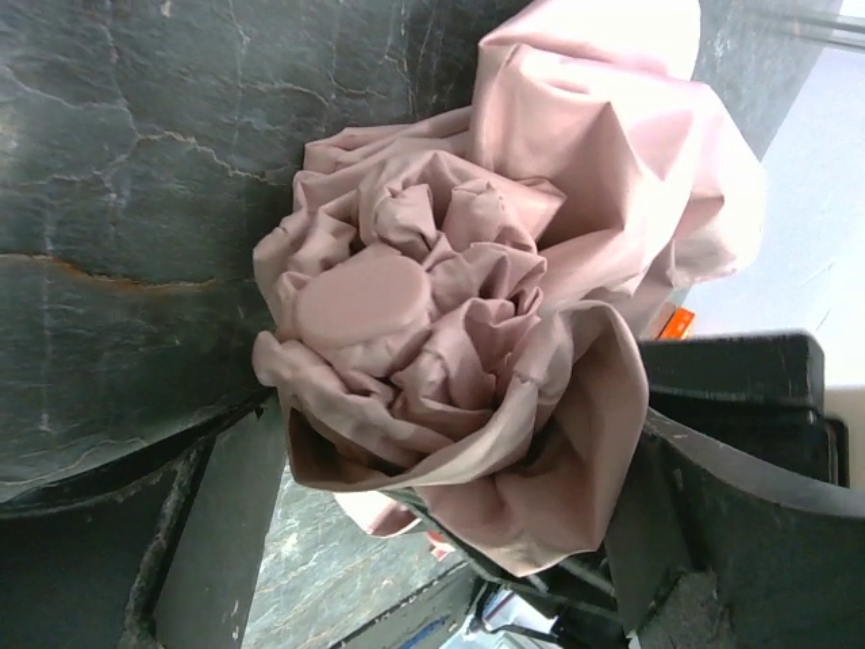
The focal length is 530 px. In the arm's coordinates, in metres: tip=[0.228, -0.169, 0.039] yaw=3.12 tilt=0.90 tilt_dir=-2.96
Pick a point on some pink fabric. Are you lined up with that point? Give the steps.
Pink fabric: pixel (596, 181)
Where the gripper would land if lowered straight down: (348, 344)
Error right in the image ≈ 0.031 m
Error up in the image ≈ 0.060 m
Image right, in the arm's axes = (cos(yaw), sin(yaw)) = (cos(3.12), sin(3.12)) = (-1.000, 0.022)
Image up, in the arm's axes = (-sin(yaw), cos(yaw)) = (-0.022, -1.000)
Move = error right · image right + error up · image up = 0.031 · (-1.000, 0.022) + 0.060 · (-0.022, -1.000) = (-0.032, -0.059) m
Goal = tip + move = (0.228, -0.169) + (-0.032, -0.059) = (0.196, -0.228) m
Length of the move = √((-0.032)² + (-0.059)²) = 0.067 m
Lined up (within 0.02 m)? 0.067 ≥ 0.02, so no
